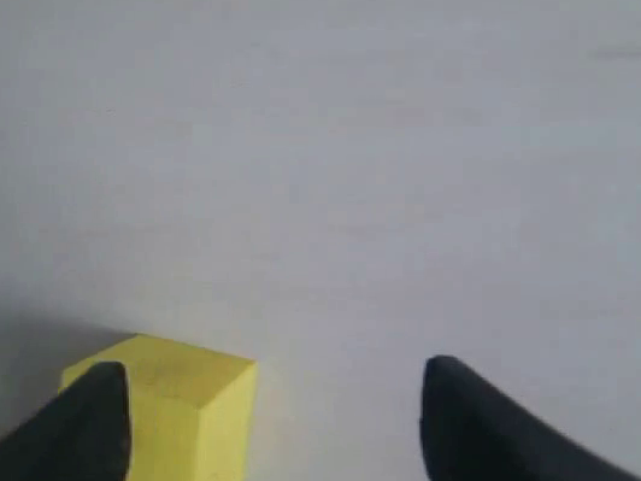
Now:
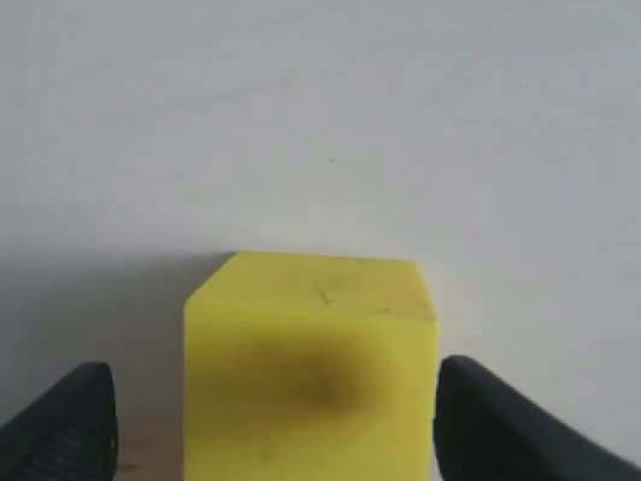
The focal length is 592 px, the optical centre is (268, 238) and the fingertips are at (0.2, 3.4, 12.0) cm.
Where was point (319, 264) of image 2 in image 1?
[182, 353]
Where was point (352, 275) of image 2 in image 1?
[192, 365]
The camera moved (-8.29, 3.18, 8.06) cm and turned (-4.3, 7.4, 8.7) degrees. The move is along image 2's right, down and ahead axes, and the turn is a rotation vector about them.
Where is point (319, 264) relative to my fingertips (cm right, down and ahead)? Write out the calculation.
Match in image 1: (182, 353)
Lens distortion: small
Without the rotation = (182, 353) rotated by (4.3, -7.4, -8.7) degrees = (119, 328)
Disparity in x = 119 - 319 = -200 px
Pixels from centre = 119 - 268 = -149 px
Depth = (focal length * move right - pixels from centre * move ahead) / disparity = (592 * (-8.29) - (-149) * 8.06) / (-200) = (-4907.68 - (-1200.94)) / (-200) = -3706.74 / (-200) = 18.5 cm
Right of the camera = (x - centre x) * depth / focal length = (319 - 268) * 18.5 / 592 = 1.6 cm
Down from the camera = (y - centre y) * depth / focal length = (264 - 238) * 18.5 / 592 = 0.8 cm
Offset = (right, down, depth) - fingertips = (1.6, 0.8, 18.5) - (0.2, 3.4, 12.0) = (1.4, -2.6, 6.5) cm
Between the fingers? no
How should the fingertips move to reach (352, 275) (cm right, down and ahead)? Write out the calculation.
Match in image 1: (192, 365)
Lens distortion: small
Without the rotation = (192, 365) rotated by (4.3, -7.4, -8.7) degrees = (132, 338)
Disparity in x = 132 - 352 = -220 px
Pixels from centre = 132 - 268 = -136 px
Depth = (focal length * move right - pixels from centre * move ahead) / disparity = (592 * (-8.29) - (-136) * 8.06) / (-220) = (-4907.68 - (-1096.16)) / (-220) = -3811.52 / (-220) = 17.3 cm
Right of the camera = (x - centre x) * depth / focal length = (352 - 268) * 17.3 / 592 = 2.5 cm
Down from the camera = (y - centre y) * depth / focal length = (275 - 238) * 17.3 / 592 = 1.1 cm
Offset = (right, down, depth) - fingertips = (2.5, 1.1, 17.3) - (0.2, 3.4, 12.0) = (2.3, -2.3, 5.3) cm
Between the fingers? no
